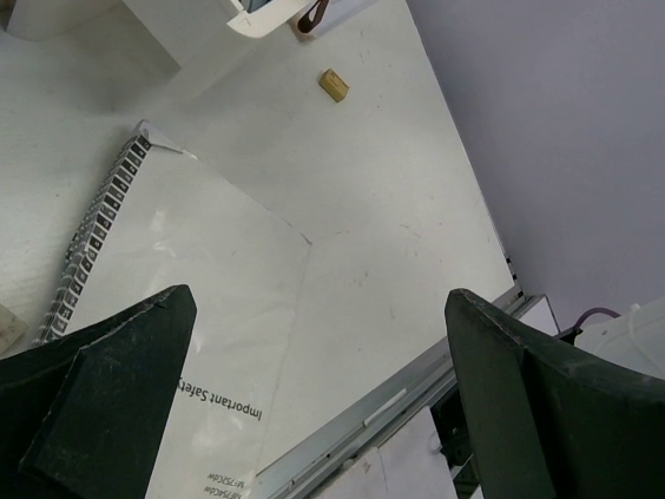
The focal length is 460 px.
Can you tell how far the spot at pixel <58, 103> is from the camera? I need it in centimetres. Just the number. 31.3
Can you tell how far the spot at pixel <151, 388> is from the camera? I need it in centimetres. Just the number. 11.9
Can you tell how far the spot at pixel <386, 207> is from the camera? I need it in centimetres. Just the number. 54.6
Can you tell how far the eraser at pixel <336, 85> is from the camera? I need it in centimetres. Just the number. 52.3
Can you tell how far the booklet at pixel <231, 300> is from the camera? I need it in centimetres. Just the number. 35.5
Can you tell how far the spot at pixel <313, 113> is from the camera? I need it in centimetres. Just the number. 49.9
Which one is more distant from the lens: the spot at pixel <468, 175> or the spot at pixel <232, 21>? spot at pixel <468, 175>
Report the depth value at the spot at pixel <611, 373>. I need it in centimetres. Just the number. 8.0
